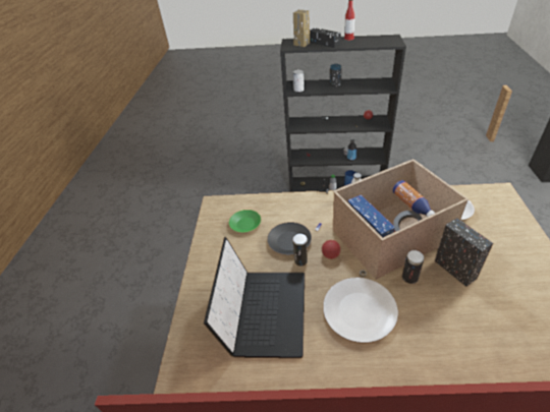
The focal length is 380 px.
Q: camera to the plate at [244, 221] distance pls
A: 5.5 feet.
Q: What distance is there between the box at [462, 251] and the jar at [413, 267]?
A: 0.6 feet.
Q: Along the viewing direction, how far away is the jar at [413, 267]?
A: 4.3 feet.
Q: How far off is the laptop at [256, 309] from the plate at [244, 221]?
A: 1.5 feet.
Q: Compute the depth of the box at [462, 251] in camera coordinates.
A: 4.2 feet.
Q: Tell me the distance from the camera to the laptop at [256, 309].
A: 4.4 feet.
